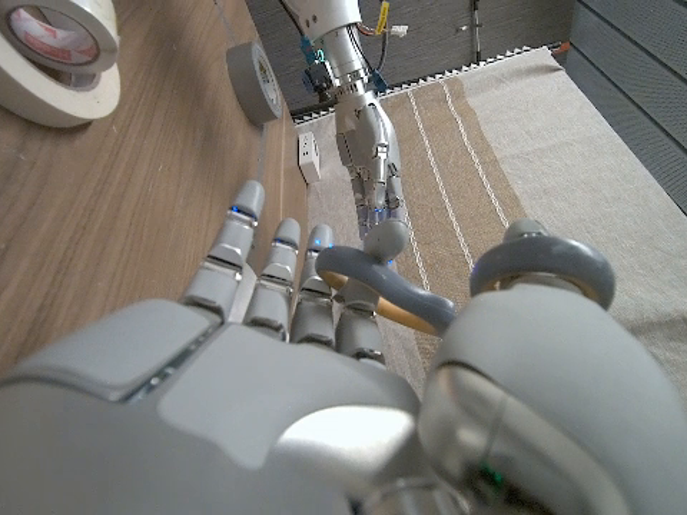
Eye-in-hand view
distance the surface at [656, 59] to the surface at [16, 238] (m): 2.06
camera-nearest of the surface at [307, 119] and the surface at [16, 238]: surface at [16, 238]
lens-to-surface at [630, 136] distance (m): 1.47
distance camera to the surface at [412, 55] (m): 1.79
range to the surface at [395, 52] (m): 1.77
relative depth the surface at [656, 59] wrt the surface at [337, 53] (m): 0.90
